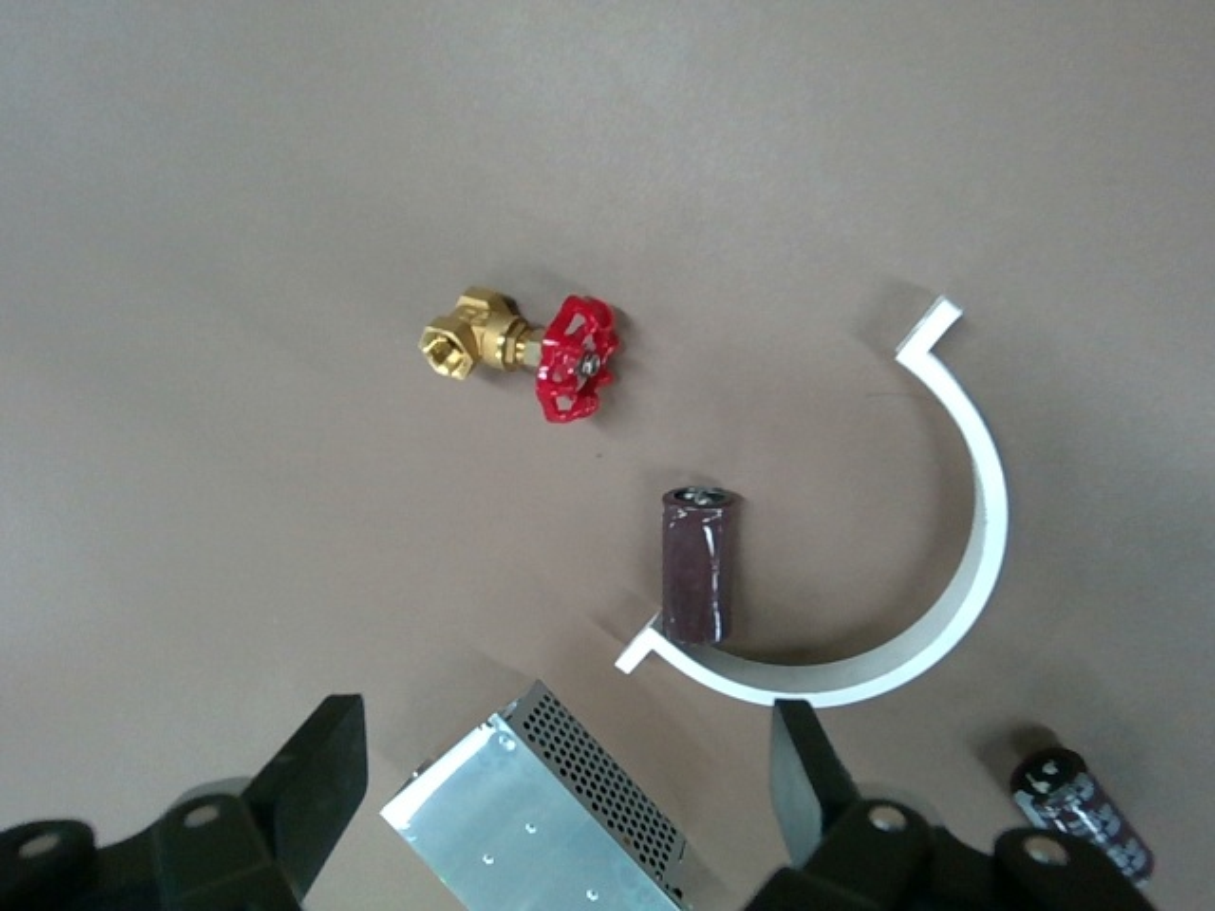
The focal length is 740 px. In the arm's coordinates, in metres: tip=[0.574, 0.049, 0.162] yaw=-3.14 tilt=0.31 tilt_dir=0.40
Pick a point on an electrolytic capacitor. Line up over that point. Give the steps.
Electrolytic capacitor: pixel (697, 513)
Going straight down, the gripper lands at: (686, 546)
Gap right in the picture ≈ 0.005 m
Gap up in the picture ≈ 0.014 m
Picture right, in the arm's axes = (cos(yaw), sin(yaw)) = (cos(-3.14), sin(-3.14)) = (-1.000, -0.002)
Picture up, in the arm's axes = (-sin(yaw), cos(yaw)) = (0.002, -1.000)
Move = gap right × picture right + gap up × picture up = 0.005 × (-1.000, -0.002) + 0.014 × (0.002, -1.000) = (-0.005, -0.014) m
New position = tip + move = (0.574, 0.049) + (-0.005, -0.014) = (0.569, 0.035) m
Distance to move = √((-0.005)² + (-0.014)²) = 0.015 m
Already lined up (within 0.02 m)? 0.015 < 0.02, so yes
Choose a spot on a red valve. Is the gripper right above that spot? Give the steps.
Red valve: pixel (579, 342)
Going straight down, the gripper lands at: (686, 546)
Gap right in the picture ≈ -0.037 m
Gap up in the picture ≈ 0.083 m
Picture right, in the arm's axes = (cos(yaw), sin(yaw)) = (cos(-3.14), sin(-3.14)) = (-1.000, -0.002)
Picture up, in the arm's axes = (-sin(yaw), cos(yaw)) = (0.002, -1.000)
Move = gap right × picture right + gap up × picture up = -0.037 × (-1.000, -0.002) + 0.083 × (0.002, -1.000) = (0.037, -0.083) m
New position = tip + move = (0.574, 0.049) + (0.037, -0.083) = (0.611, -0.034) m
Distance to move = √(0.037² + (-0.083)²) = 0.091 m
Lined up (within 0.02 m)? 0.091 ≥ 0.02, so no
